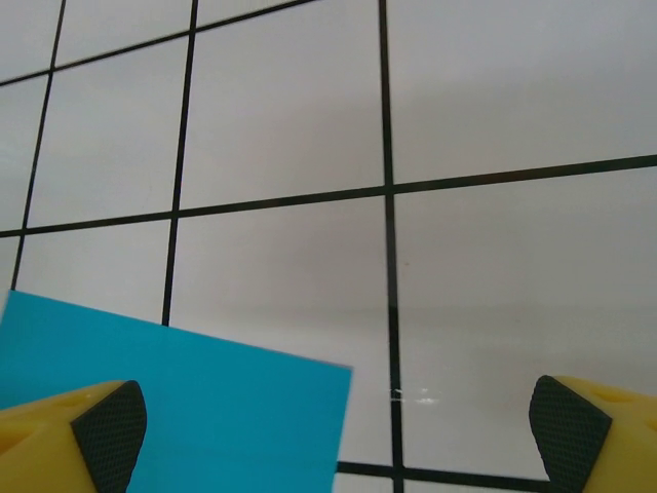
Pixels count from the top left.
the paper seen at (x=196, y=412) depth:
16.2 centimetres.
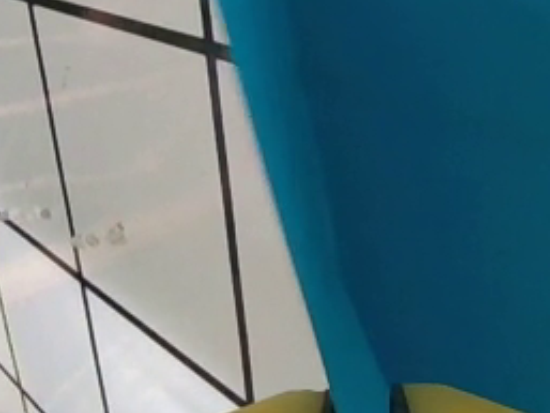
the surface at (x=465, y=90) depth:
12.9 centimetres.
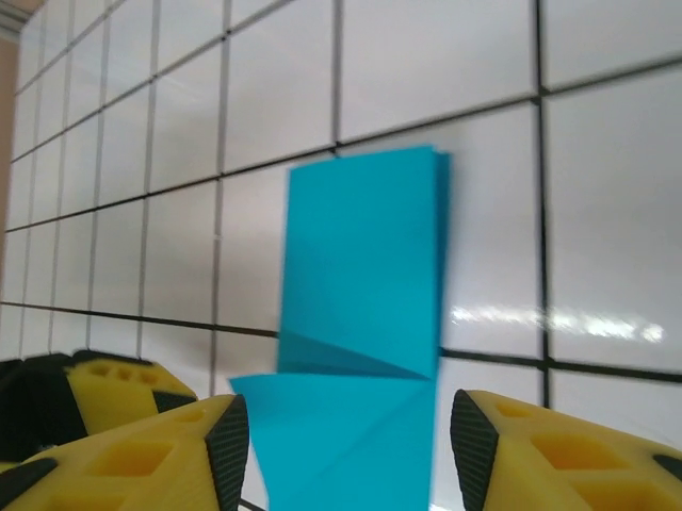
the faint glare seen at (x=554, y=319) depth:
15.0 centimetres.
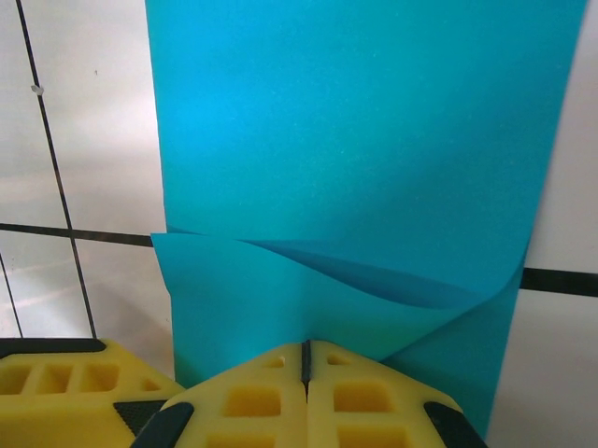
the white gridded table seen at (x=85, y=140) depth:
13.5 centimetres.
